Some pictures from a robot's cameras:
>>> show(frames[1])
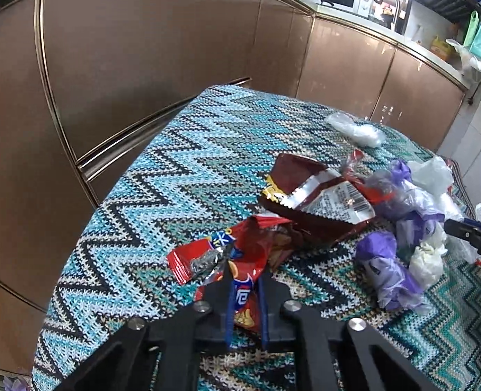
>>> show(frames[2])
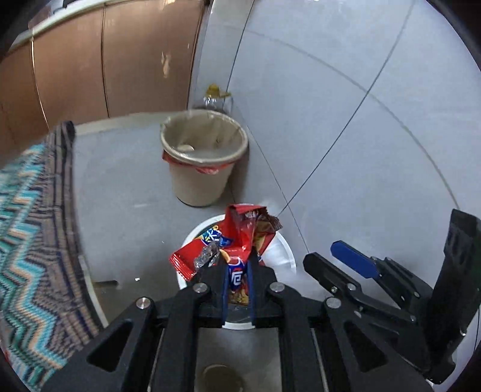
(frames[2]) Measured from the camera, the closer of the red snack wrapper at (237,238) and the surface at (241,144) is the red snack wrapper at (237,238).
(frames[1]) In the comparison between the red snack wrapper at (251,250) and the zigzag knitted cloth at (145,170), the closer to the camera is the red snack wrapper.
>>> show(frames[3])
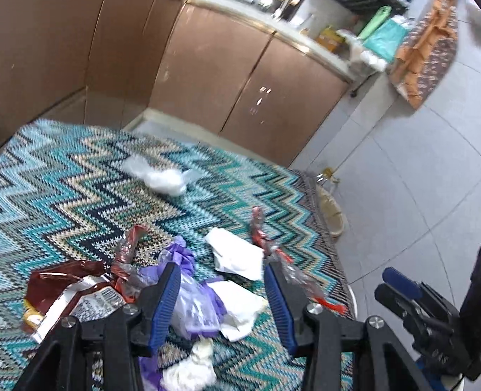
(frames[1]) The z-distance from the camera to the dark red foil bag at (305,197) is 6.4 inches.
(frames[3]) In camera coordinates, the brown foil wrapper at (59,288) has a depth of 4.7 inches.
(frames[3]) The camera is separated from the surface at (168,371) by 4.5 inches.
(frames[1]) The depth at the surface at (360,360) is 1.7 inches.
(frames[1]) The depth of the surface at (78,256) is 5.1 inches.
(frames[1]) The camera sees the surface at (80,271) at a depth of 4.8 inches.
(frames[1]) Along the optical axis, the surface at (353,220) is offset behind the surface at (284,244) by 1.2 inches.
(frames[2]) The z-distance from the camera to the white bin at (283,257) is 15.4 inches.
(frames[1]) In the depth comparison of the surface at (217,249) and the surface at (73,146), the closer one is the surface at (217,249).
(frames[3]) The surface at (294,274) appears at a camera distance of 10.0 inches.
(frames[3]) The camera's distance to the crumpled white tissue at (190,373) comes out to 4.8 inches.
